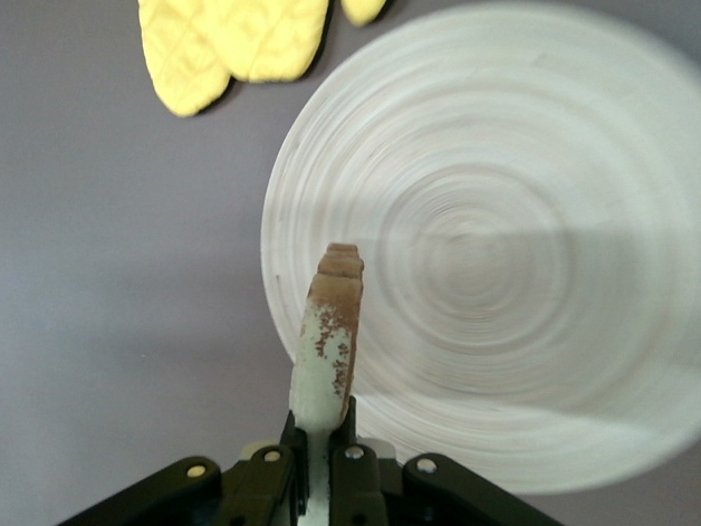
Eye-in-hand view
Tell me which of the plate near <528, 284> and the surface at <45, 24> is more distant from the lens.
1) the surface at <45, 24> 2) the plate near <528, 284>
1
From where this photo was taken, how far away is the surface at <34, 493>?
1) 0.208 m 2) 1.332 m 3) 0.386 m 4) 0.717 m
4
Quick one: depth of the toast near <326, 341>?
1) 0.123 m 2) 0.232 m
1
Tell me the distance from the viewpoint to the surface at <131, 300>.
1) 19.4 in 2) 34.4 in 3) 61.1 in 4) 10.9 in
1
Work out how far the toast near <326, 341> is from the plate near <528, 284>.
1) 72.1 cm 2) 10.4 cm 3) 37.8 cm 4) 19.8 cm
4
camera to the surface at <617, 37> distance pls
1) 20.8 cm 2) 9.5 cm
1
